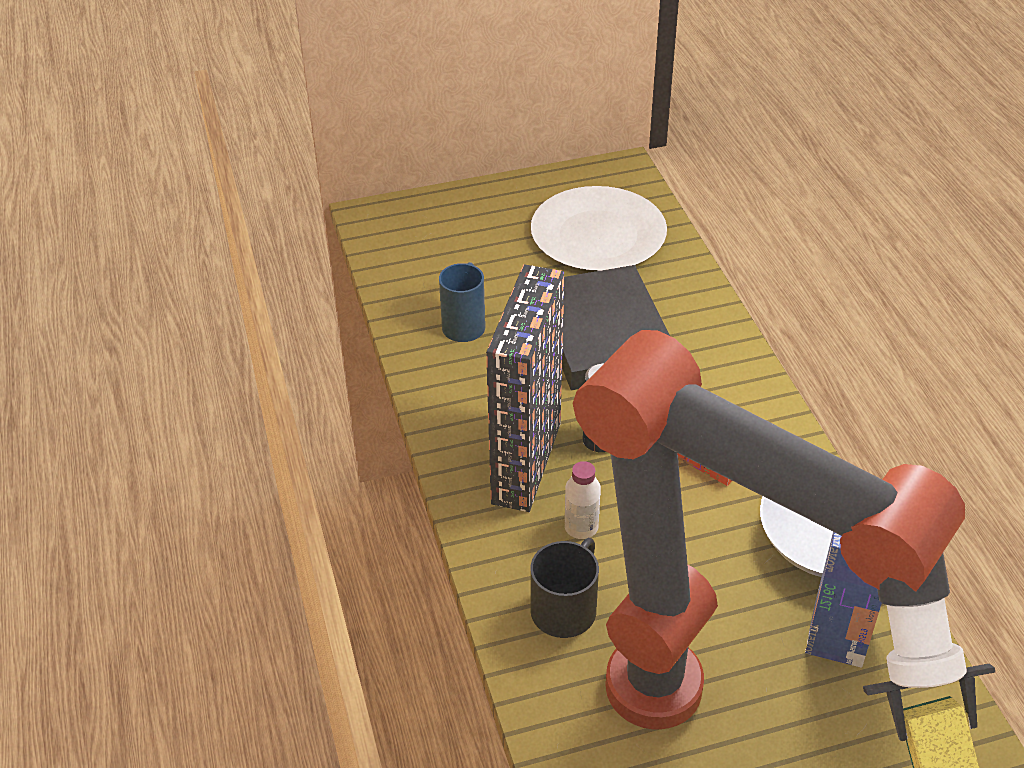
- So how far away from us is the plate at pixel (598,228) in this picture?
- around 230 cm
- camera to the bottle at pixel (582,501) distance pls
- around 177 cm
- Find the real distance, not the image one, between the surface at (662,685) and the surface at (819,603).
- around 21 cm
